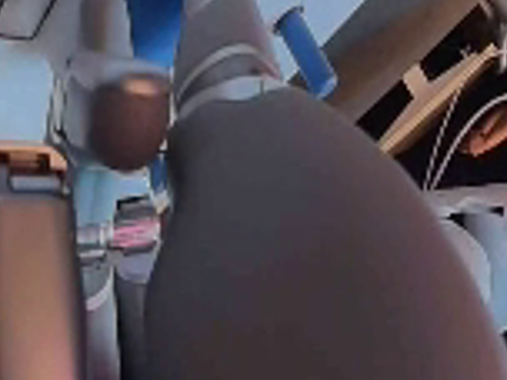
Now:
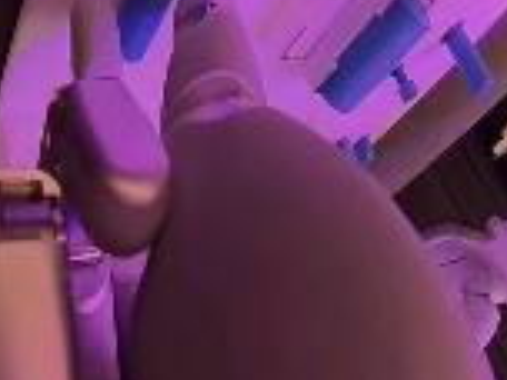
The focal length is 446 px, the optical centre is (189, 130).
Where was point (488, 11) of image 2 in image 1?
[339, 2]
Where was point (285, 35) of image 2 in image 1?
out of view
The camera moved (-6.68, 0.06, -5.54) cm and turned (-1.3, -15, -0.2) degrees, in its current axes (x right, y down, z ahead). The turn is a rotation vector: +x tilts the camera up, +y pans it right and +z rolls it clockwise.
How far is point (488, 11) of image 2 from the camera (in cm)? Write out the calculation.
Same point in image 1: (339, 2)
Lens distortion: too large to triangulate
Depth by eye: about 31.8 cm
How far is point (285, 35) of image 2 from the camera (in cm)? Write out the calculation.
Same point in image 1: out of view, so can't triangulate
Depth by eye: about 19.5 cm
